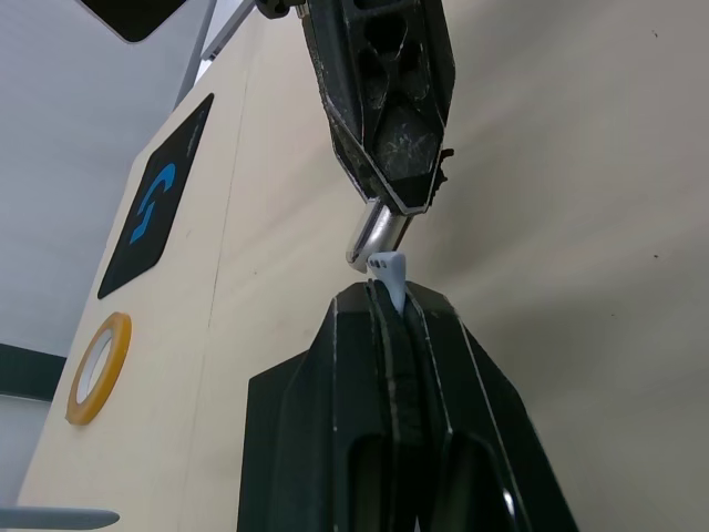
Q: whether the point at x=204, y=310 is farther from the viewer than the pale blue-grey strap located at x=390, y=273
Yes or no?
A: yes
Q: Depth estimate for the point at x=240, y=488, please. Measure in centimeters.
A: It's roughly 21.4 cm from the lens.
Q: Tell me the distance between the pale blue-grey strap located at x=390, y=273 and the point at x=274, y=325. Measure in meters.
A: roughly 0.181 m
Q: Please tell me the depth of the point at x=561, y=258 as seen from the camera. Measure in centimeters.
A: Around 13.9 cm.
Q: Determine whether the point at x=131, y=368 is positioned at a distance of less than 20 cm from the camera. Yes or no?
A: no
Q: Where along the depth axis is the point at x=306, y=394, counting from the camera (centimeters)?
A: Around 6.2 cm.
